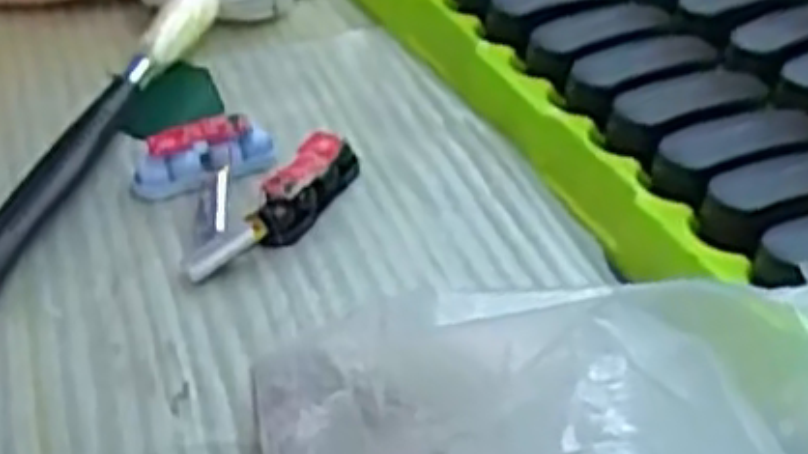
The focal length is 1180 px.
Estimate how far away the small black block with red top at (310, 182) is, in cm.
47.0
